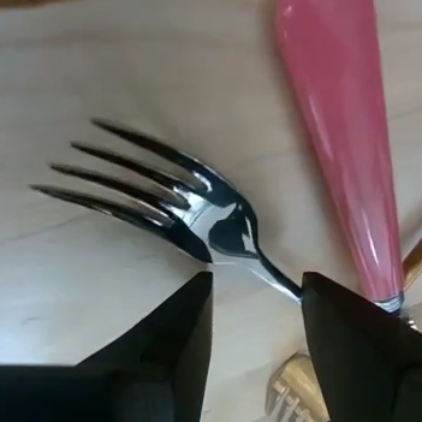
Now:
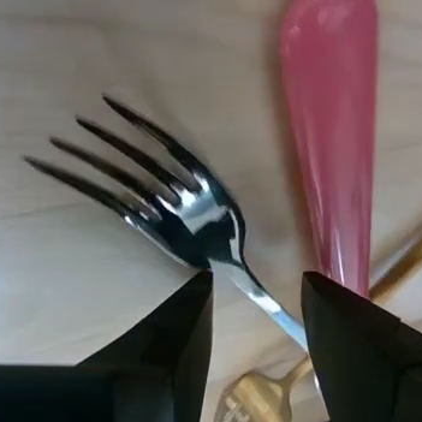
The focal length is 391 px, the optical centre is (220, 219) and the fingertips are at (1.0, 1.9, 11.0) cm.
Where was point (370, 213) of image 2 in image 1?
[393, 187]
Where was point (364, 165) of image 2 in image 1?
[380, 139]
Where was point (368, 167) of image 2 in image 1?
[384, 141]
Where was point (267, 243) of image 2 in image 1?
[287, 228]
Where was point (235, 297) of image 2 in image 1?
[258, 286]
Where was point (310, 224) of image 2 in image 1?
[333, 202]
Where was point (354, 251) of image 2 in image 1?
[382, 225]
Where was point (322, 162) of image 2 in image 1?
[335, 143]
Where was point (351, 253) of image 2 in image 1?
[380, 226]
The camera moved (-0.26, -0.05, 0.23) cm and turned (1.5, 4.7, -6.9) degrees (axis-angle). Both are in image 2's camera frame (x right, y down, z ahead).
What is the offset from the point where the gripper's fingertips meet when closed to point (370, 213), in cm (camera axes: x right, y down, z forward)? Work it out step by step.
Same point in image 1: (393, 187)
Lens distortion: small
Without the rotation = (393, 187) rotated by (-1.5, -4.7, 6.9) degrees = (358, 217)
Parallax in x = 358 − 370 = -12 px
Pixels from centre = 358 − 220 = 138 px
Depth = (focal length × move right − pixels from centre × move ahead) / parallax = (391 × (-0.26) − 138 × 0.23) / (-12) = (-101.66 − 31.74) / (-12) = -133.4 / (-12) = 11.1 cm
Right of the camera = (x − centre x) × depth / focal length = (370 − 220) × 11.1 / 391 = 4.3 cm
Down from the camera = (y − centre y) × depth / focal length = (213 − 219) × 11.1 / 391 = -0.2 cm
From the fingertips = (right, down, depth) − fingertips = (4.3, -0.2, 11.1) − (1.0, 1.9, 11.0) = (3.3, -2.1, 0.1) cm
Is that point where the fingertips would close? no
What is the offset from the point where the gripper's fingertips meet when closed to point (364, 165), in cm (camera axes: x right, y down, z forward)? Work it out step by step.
Same point in image 1: (380, 139)
Lens distortion: small
Without the rotation = (380, 139) rotated by (-1.5, -4.7, 6.9) degrees = (351, 169)
Parallax in x = 351 − 364 = -13 px
Pixels from centre = 351 − 220 = 131 px
Depth = (focal length × move right − pixels from centre × move ahead) / parallax = (391 × (-0.26) − 131 × 0.23) / (-13) = (-101.66 − 30.13) / (-13) = -131.79 / (-13) = 10.1 cm
Right of the camera = (x − centre x) × depth / focal length = (364 − 220) × 10.1 / 391 = 3.7 cm
Down from the camera = (y − centre y) × depth / focal length = (165 − 219) × 10.1 / 391 = -1.4 cm
From the fingertips = (right, down, depth) − fingertips = (3.7, -1.4, 10.1) − (1.0, 1.9, 11.0) = (2.7, -3.3, -0.9) cm
Is that point where the fingertips would close? no
